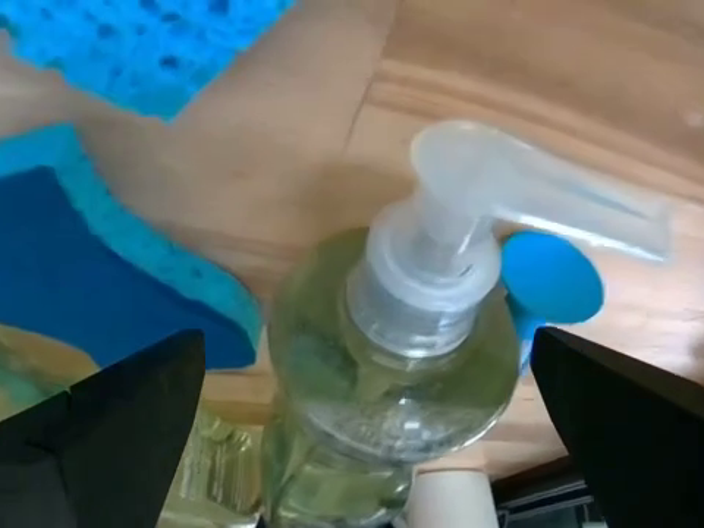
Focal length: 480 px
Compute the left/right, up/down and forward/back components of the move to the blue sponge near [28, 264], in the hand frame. 0.091 metres left, 0.011 metres up, 0.022 metres forward
